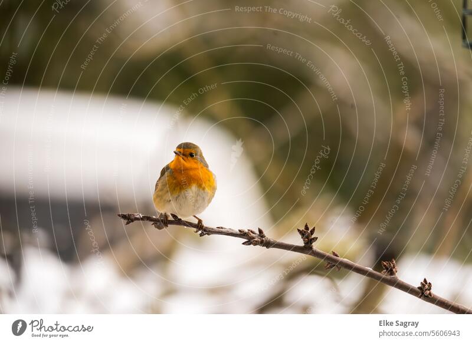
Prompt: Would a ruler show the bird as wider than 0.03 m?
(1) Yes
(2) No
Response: 1

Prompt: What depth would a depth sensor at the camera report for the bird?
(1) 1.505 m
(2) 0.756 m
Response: 2

